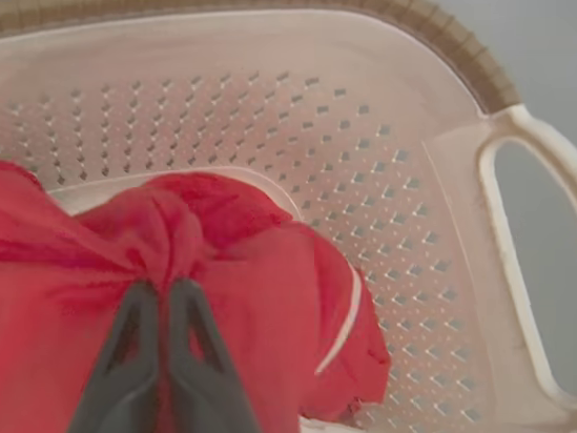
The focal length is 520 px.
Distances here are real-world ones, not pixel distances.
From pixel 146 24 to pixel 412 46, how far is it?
103 mm

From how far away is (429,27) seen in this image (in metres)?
0.212

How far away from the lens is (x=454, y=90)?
22.8cm

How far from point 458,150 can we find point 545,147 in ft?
0.125

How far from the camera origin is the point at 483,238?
0.244 meters

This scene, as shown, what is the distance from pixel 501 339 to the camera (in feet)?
0.787

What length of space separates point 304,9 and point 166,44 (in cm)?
5.0

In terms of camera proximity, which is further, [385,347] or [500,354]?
[385,347]

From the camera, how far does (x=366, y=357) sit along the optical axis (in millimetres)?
305

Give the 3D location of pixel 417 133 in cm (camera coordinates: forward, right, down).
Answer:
(25.1, 5.5, -3.6)

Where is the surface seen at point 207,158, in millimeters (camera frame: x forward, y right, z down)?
(292, -46, -33)

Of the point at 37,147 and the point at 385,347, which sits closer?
the point at 37,147

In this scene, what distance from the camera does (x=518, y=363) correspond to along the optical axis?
23.2 centimetres

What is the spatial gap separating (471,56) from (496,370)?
131 millimetres

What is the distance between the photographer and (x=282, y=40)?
0.683 ft

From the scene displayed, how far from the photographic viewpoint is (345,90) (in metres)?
0.245

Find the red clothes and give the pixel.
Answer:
(190, 227)
